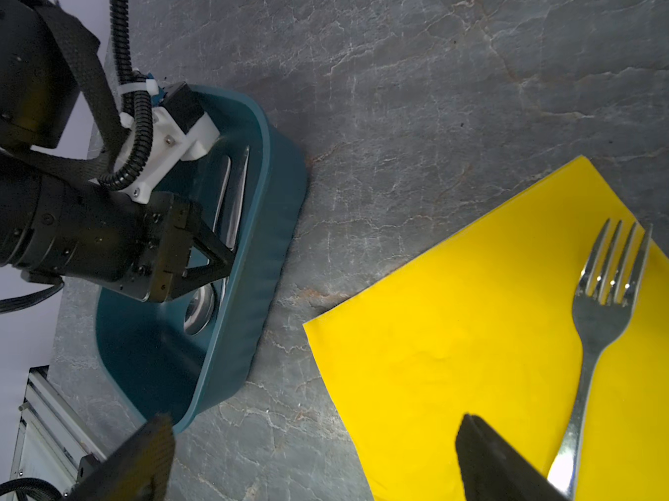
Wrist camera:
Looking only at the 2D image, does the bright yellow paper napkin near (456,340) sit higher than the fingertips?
yes
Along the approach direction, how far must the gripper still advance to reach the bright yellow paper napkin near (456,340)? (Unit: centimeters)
9.3 centimeters
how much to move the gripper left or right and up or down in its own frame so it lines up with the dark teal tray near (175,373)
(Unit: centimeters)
left 12.9 centimeters and down 15.9 centimeters
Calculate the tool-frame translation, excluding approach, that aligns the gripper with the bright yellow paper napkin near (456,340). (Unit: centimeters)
right 8.7 centimeters and down 5.2 centimeters
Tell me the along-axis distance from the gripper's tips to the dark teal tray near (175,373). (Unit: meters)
0.172 meters
